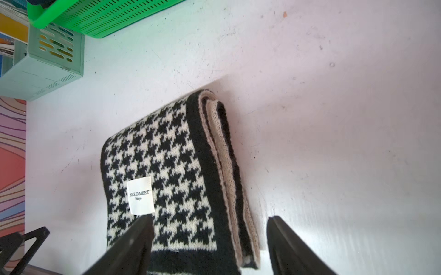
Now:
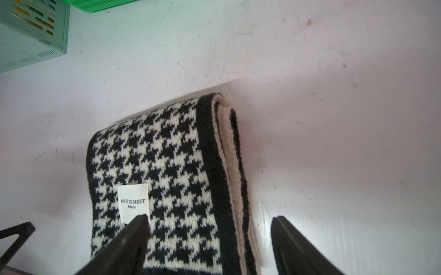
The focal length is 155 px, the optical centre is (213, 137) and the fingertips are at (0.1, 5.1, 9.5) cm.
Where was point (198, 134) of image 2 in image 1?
[188, 125]
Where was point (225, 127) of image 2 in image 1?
[213, 118]
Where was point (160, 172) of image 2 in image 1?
[160, 164]
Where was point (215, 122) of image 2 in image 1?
[202, 113]
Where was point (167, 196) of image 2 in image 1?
[167, 186]
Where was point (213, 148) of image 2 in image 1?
[201, 136]
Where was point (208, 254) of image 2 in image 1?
[204, 233]
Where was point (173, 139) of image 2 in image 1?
[169, 133]
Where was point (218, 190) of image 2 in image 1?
[209, 174]
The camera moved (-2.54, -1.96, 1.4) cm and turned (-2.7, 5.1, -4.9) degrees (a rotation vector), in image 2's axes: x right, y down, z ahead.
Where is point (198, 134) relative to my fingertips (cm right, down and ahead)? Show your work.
Match in image 1: (188, 125)
Lens distortion: small
Corrected for the turn = (188, 125) rotated by (2.7, -5.1, 4.9) degrees = (175, 115)
Parallax in x = 175 - 198 = -23 px
Pixels from centre = 175 - 213 = -38 px
Depth = (focal length × move right - pixels from centre × move ahead) / parallax = (155 × (-2.54) - (-38) × 1.4) / (-23) = (-393.7 - (-53.2)) / (-23) = -340.5 / (-23) = 14.8 cm
Right of the camera = (x - centre x) × depth / focal length = (198 - 213) × 14.8 / 155 = -1.4 cm
Down from the camera = (y - centre y) × depth / focal length = (134 - 137) × 14.8 / 155 = -0.3 cm
From the fingertips = (right, down, depth) - fingertips = (-1.4, -0.3, 14.8) - (0.1, 5.1, 9.5) = (-1.5, -5.4, 5.3) cm
Between the fingers? no
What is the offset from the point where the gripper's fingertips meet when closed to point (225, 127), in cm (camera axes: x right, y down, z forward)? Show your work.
Match in image 1: (213, 118)
Lens distortion: small
Corrected for the turn = (213, 118) rotated by (2.7, -5.1, 4.9) degrees = (201, 110)
Parallax in x = 201 - 225 = -24 px
Pixels from centre = 201 - 213 = -12 px
Depth = (focal length × move right - pixels from centre × move ahead) / parallax = (155 × (-2.54) - (-12) × 1.4) / (-24) = (-393.7 - (-16.8)) / (-24) = -376.9 / (-24) = 15.7 cm
Right of the camera = (x - centre x) × depth / focal length = (225 - 213) × 15.7 / 155 = 1.2 cm
Down from the camera = (y - centre y) × depth / focal length = (127 - 137) × 15.7 / 155 = -1.0 cm
From the fingertips = (right, down, depth) - fingertips = (1.2, -1.0, 15.7) - (0.1, 5.1, 9.5) = (1.1, -6.1, 6.2) cm
Between the fingers? no
